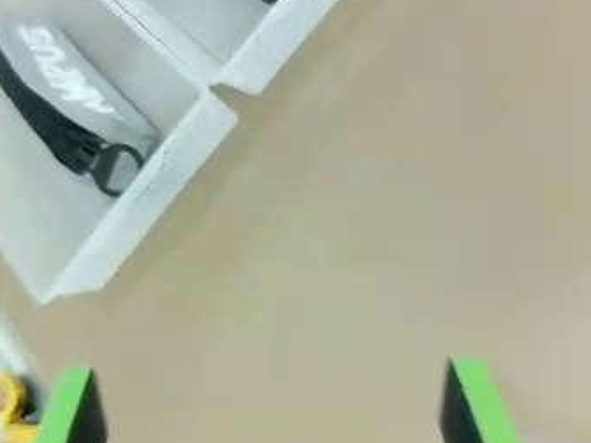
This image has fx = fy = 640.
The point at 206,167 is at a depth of 0.508 m.
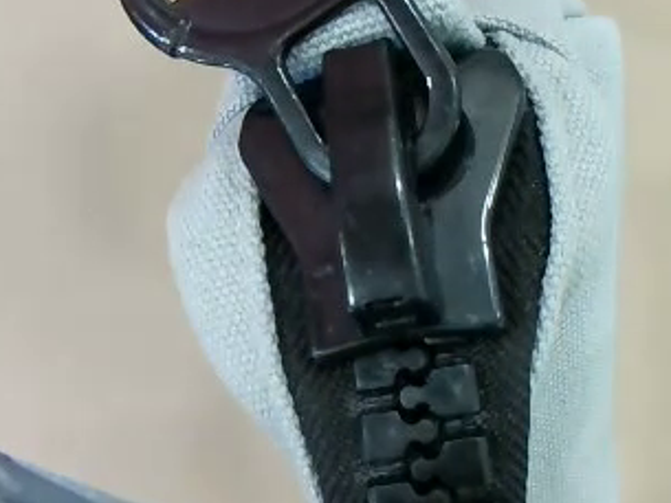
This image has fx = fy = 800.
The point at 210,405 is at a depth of 0.398 m.
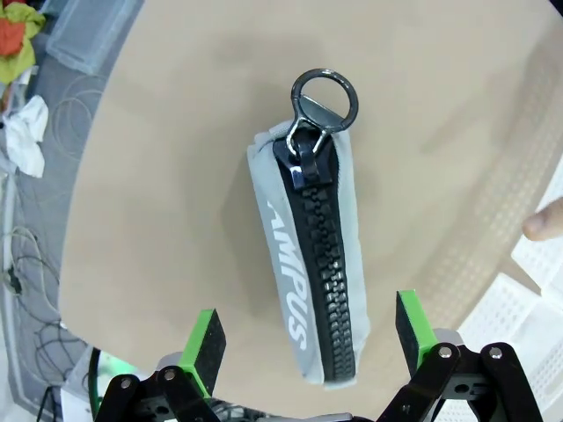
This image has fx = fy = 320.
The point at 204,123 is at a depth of 0.241 m.
